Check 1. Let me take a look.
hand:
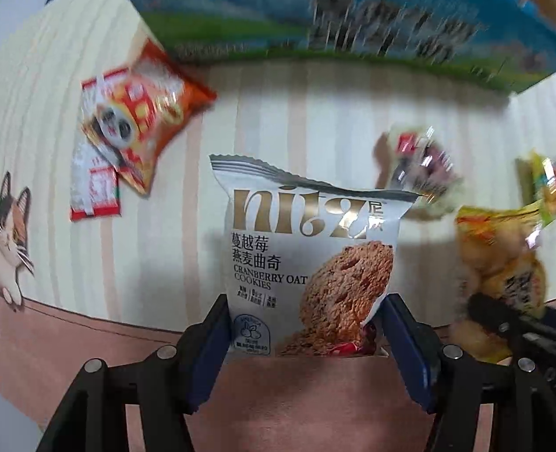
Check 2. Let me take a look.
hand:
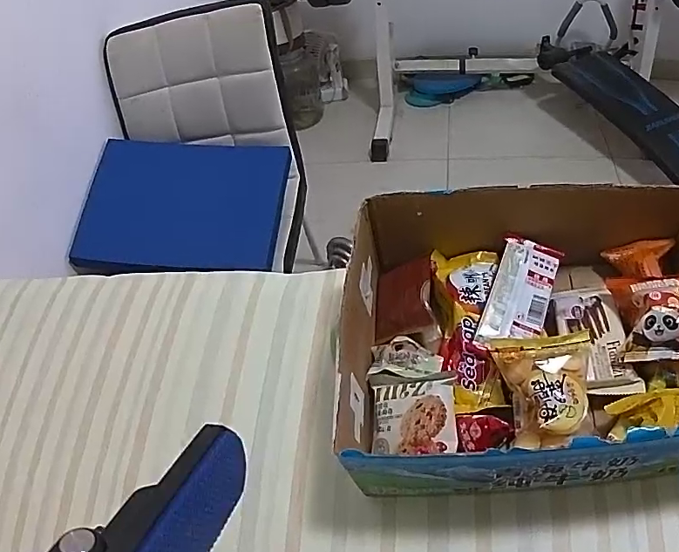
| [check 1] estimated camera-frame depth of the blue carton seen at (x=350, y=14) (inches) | 5.6 |
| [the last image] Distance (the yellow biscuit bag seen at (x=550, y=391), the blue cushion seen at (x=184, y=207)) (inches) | 31.8 |
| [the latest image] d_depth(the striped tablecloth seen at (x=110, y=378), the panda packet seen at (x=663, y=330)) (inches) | 6.9 |
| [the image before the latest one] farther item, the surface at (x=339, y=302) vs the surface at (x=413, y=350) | surface at (x=339, y=302) |
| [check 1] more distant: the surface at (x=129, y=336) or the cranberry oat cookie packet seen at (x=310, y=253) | surface at (x=129, y=336) |
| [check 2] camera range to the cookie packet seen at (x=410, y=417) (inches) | 16.4 |
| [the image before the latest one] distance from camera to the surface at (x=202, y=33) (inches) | 6.4 |
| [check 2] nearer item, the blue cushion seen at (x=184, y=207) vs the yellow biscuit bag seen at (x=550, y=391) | yellow biscuit bag |
